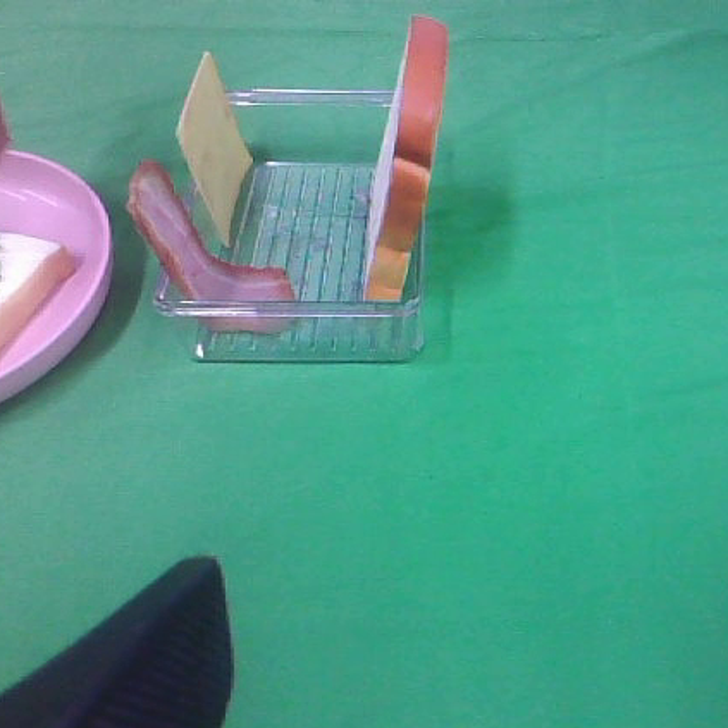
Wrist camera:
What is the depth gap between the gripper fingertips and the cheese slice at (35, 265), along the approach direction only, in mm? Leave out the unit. 368
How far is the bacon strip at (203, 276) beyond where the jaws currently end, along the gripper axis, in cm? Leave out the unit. 35.7
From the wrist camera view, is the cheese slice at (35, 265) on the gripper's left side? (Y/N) Y
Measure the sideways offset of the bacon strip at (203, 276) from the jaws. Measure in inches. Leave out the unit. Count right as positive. -5.4
